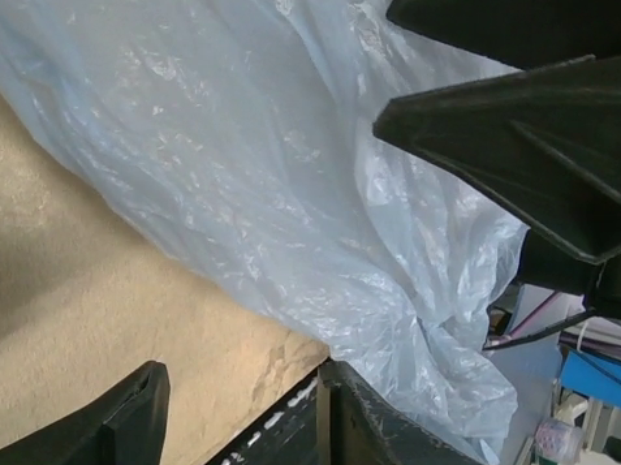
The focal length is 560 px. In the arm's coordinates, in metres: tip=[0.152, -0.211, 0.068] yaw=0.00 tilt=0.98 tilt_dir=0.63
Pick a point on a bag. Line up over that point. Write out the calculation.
Bag: pixel (240, 130)
Where the gripper would land: (110, 316)
Error right in the picture ≈ 0.054 m
Error up in the picture ≈ 0.058 m
Picture right, in the arm's axes = (cos(yaw), sin(yaw)) = (cos(0.00), sin(0.00)) = (1.000, 0.000)
Picture up, in the arm's axes = (-sin(yaw), cos(yaw)) = (0.000, 1.000)
Move = error right * picture right + error up * picture up = 0.054 * (1.000, 0.000) + 0.058 * (0.000, 1.000) = (0.054, 0.058) m
New position = tip + move = (0.152, -0.211) + (0.054, 0.058) = (0.206, -0.153) m
Length of the move = sqrt(0.054^2 + 0.058^2) = 0.079 m
Already lined up (within 0.02 m)? 0.079 >= 0.02, so no
